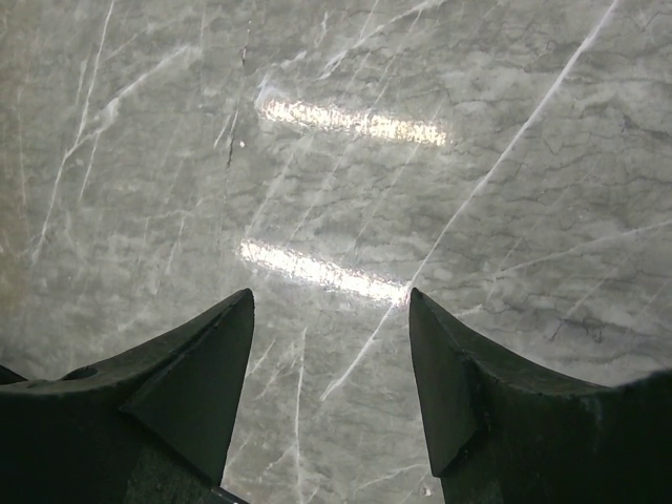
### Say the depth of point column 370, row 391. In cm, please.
Somewhere near 25.4 cm.

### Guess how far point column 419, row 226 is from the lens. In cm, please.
Close to 23.1 cm.

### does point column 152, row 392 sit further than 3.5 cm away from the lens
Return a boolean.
true

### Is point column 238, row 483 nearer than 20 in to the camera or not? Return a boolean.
true

